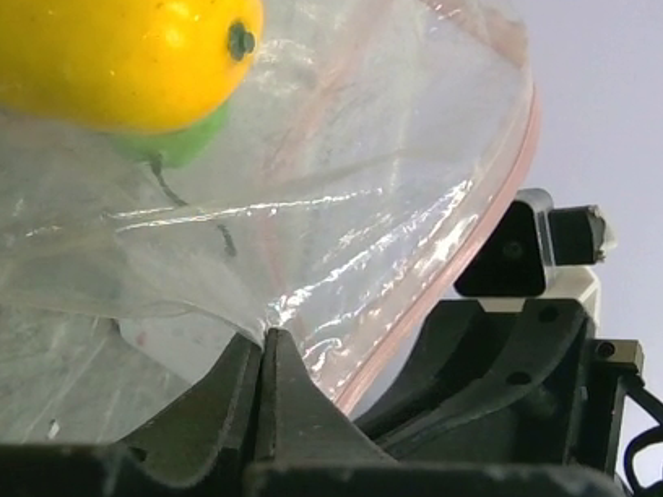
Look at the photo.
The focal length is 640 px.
Guess how far the spot at pixel (525, 257) is from the lens.
(a) 15.4 centimeters (b) 26.4 centimeters
Answer: b
Out of the spot at pixel (486, 369) and the spot at pixel (408, 411), which one is the farther away?
(a) the spot at pixel (486, 369) (b) the spot at pixel (408, 411)
Answer: a
Need the farther of the spot at pixel (21, 150) and the spot at pixel (356, 455) from the camera.
(a) the spot at pixel (21, 150) (b) the spot at pixel (356, 455)
Answer: a
